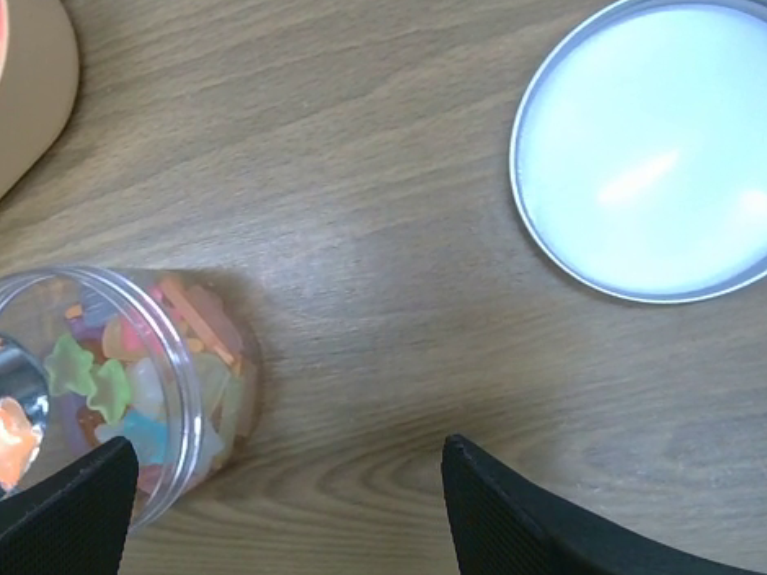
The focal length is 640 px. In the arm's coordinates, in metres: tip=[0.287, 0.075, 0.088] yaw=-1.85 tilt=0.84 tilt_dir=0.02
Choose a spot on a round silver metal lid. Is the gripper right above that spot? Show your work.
Round silver metal lid: at (671, 142)
Spot straight below the gripper: (360, 409)
Error right in the image ~ 0.093 m
Error up in the image ~ 0.080 m
Image right, in the arm's axes = (cos(yaw), sin(yaw)) = (cos(-1.85), sin(-1.85)) = (-0.276, -0.961)
Image up, in the arm's axes = (-sin(yaw), cos(yaw)) = (0.961, -0.276)
Move = error right * image right + error up * image up = 0.093 * (-0.276, -0.961) + 0.080 * (0.961, -0.276) = (0.051, -0.111) m
Target = tip + move = (0.287, 0.075) + (0.051, -0.111) = (0.338, -0.036) m
Distance to move = sqrt(0.051**2 + (-0.111)**2) = 0.122 m
Lined up (within 0.02 m)? 0.122 >= 0.02, so no
